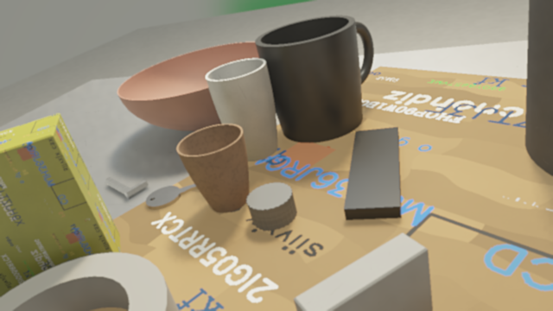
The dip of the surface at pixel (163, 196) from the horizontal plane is 0 deg.
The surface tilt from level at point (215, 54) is 78 deg.
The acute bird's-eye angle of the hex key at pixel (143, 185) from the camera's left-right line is 45 deg.
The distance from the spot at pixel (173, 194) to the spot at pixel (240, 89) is 9.7 centimeters.
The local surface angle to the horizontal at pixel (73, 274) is 1 deg.
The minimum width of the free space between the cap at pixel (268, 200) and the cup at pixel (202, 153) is 1.0 centimeters.
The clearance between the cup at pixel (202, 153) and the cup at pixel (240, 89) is 2.6 centimeters.
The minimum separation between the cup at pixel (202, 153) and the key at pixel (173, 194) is 1.8 centimeters.
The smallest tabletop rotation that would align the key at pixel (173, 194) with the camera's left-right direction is 31 deg.
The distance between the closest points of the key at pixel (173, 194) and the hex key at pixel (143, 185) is 1.5 centimeters.
